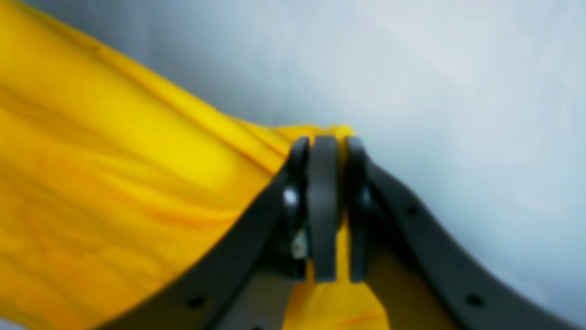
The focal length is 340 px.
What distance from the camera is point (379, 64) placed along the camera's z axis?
0.344m

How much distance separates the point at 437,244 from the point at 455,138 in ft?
1.089

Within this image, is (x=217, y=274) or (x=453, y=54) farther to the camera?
(x=453, y=54)

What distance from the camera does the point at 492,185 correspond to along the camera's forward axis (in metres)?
0.381

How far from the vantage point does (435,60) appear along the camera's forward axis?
12.81 inches

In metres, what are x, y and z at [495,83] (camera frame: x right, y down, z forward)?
(0.200, -0.080, 0.318)

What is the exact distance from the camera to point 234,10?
1.203 ft

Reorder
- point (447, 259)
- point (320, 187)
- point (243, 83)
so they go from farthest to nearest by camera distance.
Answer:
point (243, 83), point (320, 187), point (447, 259)

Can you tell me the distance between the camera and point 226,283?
0.213ft

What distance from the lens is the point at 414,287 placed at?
0.066m

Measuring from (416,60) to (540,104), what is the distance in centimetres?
13.1

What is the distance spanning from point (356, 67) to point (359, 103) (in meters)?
0.039

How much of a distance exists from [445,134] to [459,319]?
1.137ft

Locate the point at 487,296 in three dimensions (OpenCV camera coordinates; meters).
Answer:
(0.033, 0.023, 0.054)

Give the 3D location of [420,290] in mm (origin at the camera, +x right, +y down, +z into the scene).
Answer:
(25, 24, 63)

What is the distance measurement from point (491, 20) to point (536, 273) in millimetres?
351

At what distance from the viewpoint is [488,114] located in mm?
336

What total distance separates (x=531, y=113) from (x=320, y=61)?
0.731 feet

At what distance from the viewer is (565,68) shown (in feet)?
0.960

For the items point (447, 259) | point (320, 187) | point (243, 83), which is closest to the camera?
point (447, 259)

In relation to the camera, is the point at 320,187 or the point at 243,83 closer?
the point at 320,187

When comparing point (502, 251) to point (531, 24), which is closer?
point (531, 24)

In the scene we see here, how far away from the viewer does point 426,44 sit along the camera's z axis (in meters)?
0.321
